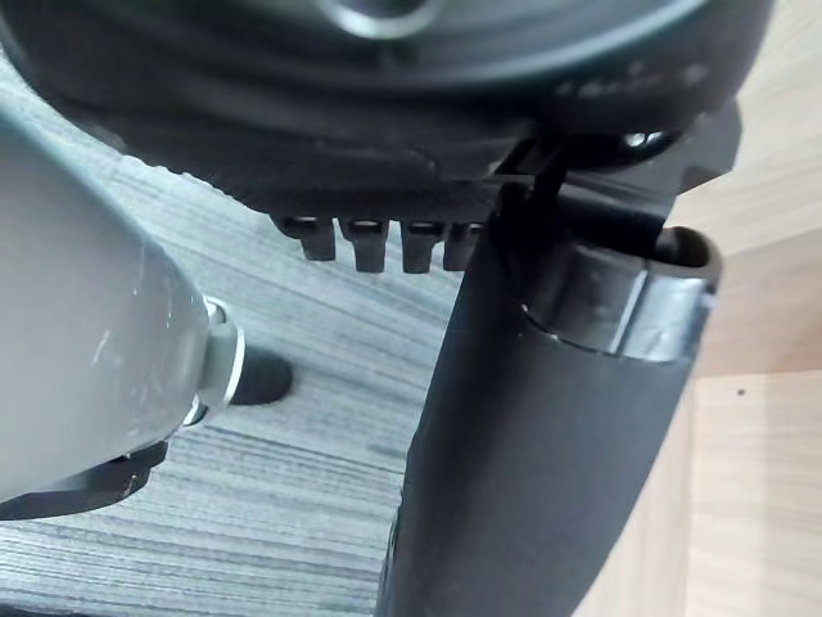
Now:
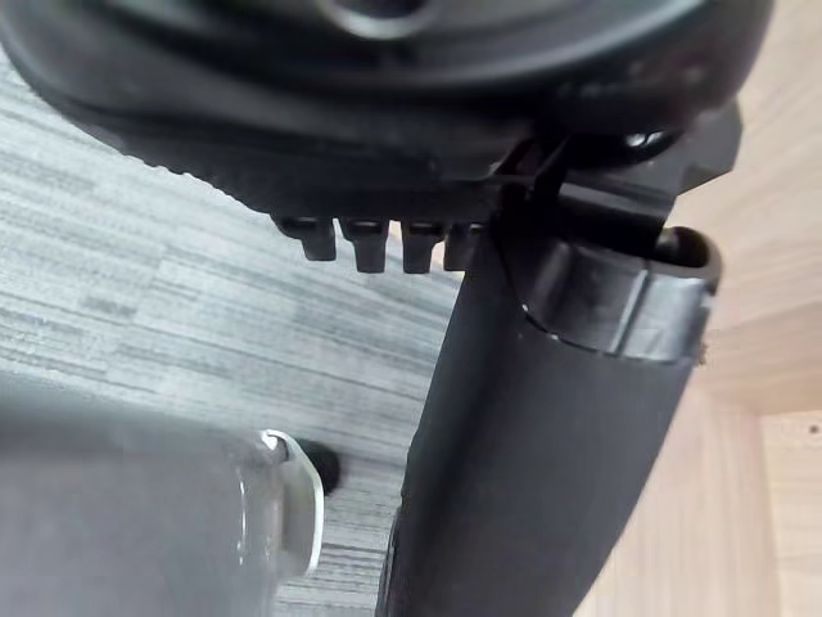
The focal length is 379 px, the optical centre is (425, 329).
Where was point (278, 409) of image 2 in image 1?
[236, 314]
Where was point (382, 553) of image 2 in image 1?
[327, 457]
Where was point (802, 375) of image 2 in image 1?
[733, 333]
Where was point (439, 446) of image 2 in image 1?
on the gripper
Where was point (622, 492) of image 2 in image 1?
on the gripper
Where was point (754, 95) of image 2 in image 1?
hidden
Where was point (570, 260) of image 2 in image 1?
on the gripper
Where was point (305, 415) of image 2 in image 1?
[262, 324]
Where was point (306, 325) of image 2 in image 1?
[268, 239]
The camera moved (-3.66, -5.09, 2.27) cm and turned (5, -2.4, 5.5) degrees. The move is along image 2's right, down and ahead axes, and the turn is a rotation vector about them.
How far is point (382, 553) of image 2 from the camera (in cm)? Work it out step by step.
In image 1: (327, 457)
Lens distortion: small
With the camera's turn undone = (327, 457) rotated by (-5, 2.4, -5.5) degrees = (355, 502)
Parallax in y = 502 - 553 = -51 px
Pixels from centre = 502 - 329 = 173 px
Depth = (focal length × move down - pixels from centre × move ahead) / parallax = (379 × (-5.09) - 173 × 2.27) / (-51) = (-1929.11 - 392.71) / (-51) = -2321.82 / (-51) = 45.5 cm
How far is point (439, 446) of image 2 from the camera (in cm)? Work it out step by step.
In image 1: it moves with the camera, so can't triangulate
Depth by eye ≈ 5.6 cm
